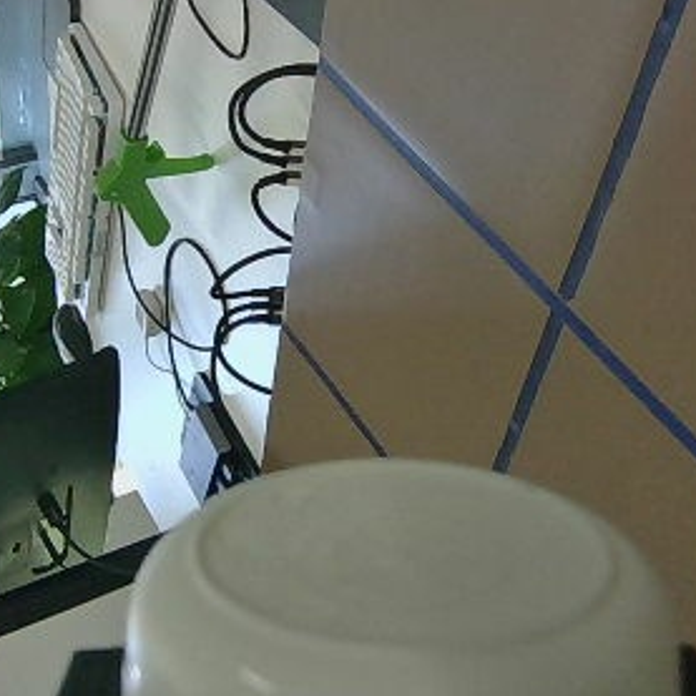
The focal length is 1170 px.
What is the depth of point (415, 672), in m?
0.101
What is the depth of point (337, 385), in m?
0.856
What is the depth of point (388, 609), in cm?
11.2
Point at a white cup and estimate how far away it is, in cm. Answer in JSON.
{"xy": [403, 669], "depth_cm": 10.2}
